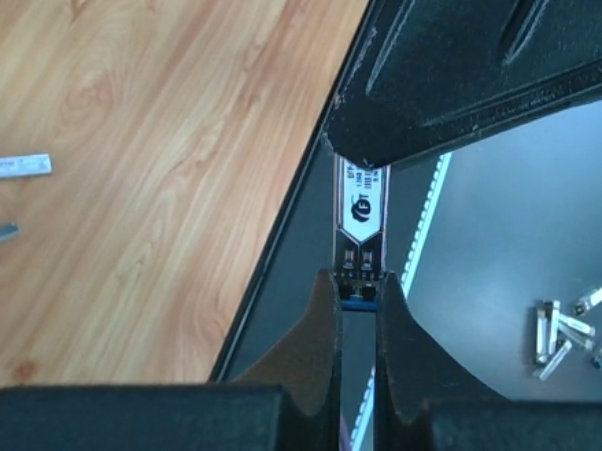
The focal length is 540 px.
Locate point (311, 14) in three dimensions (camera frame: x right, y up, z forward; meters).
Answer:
(0.010, 0.194, 0.488)

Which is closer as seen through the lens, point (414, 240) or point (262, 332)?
point (262, 332)

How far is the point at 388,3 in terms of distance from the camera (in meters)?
0.09

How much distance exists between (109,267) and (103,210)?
0.136 feet

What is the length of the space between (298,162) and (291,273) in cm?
9.6

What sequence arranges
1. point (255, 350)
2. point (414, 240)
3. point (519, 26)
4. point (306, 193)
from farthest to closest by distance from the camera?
point (414, 240) → point (306, 193) → point (255, 350) → point (519, 26)

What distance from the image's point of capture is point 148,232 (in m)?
0.41

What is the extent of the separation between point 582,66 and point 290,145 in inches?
15.12

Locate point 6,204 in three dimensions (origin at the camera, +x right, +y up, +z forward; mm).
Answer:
(-195, 14, 379)

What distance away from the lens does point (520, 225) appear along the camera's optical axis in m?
0.55

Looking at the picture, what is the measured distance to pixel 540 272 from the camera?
0.55 metres

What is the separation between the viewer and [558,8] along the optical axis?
0.281 feet

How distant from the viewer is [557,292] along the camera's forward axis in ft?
1.81

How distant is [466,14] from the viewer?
0.09 meters

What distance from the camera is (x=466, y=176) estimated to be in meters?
0.53

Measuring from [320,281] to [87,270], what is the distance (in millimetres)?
298

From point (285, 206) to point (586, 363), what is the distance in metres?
0.38

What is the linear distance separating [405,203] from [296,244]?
4.53 inches

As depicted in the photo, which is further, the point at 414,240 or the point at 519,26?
the point at 414,240

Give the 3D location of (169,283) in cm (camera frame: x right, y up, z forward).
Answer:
(-9.6, -4.2, 41.1)

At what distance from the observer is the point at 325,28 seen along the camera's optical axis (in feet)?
1.61

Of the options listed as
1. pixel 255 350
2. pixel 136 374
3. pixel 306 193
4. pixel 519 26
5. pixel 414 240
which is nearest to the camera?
pixel 519 26
